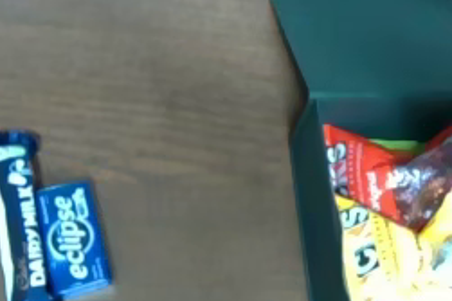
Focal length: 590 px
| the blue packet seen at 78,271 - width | 1.4 inches |
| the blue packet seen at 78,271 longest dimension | 3.1 inches |
